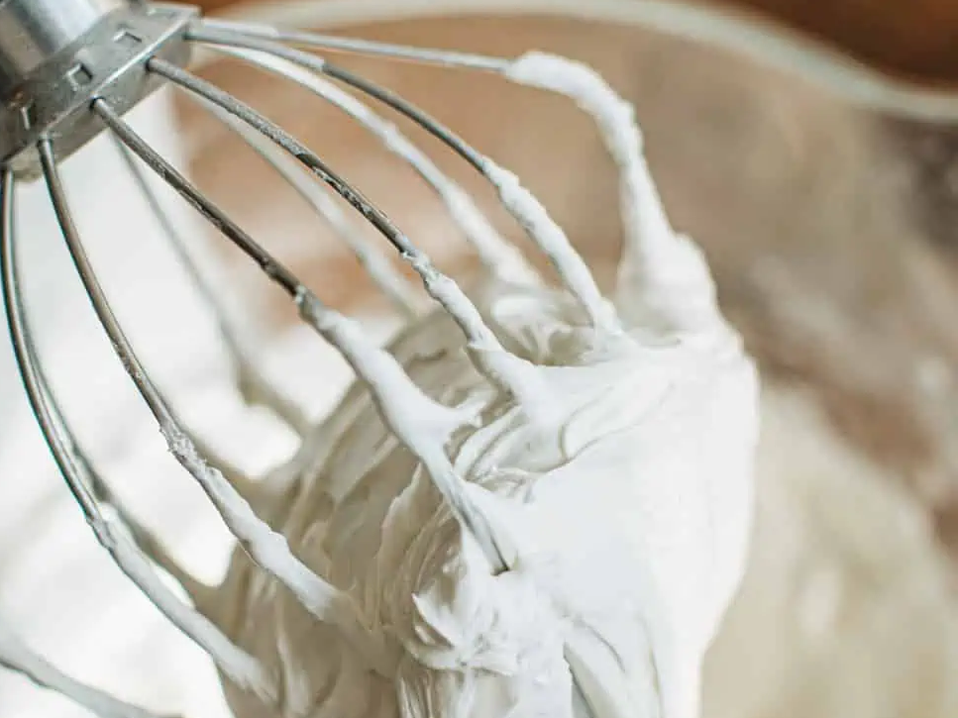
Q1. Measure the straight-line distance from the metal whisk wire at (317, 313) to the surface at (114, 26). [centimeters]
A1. roughly 4.7 cm

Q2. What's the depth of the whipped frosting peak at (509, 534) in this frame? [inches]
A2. roughly 15.0 in

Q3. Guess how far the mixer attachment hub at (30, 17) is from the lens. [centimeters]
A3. roughly 36.4 cm

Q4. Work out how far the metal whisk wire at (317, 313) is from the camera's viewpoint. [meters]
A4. roughly 0.365 m

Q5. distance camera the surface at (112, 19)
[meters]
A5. roughly 0.368 m

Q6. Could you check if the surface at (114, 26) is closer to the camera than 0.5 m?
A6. yes

